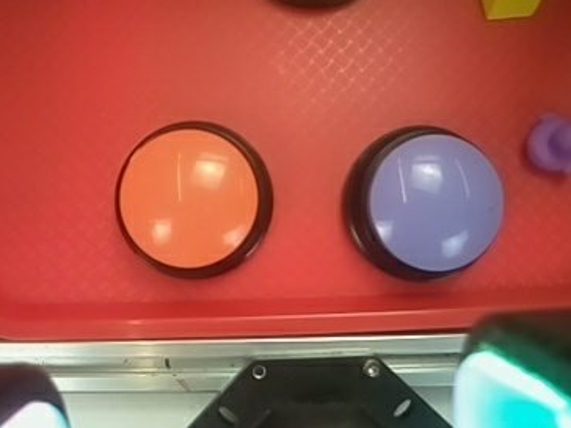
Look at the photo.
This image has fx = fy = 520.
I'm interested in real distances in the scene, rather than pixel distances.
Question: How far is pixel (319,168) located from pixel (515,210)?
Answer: roughly 11.9 cm

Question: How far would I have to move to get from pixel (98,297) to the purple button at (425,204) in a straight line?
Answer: roughly 19.0 cm

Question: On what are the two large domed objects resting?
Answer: The two large domed objects are resting on a red tray.

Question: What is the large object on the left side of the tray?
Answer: An orange push button

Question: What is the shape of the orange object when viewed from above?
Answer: Round, like a circle

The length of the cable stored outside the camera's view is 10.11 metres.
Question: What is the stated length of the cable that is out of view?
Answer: The stated length of the cable is 10.11 metres.

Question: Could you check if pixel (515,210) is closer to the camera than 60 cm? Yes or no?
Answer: yes

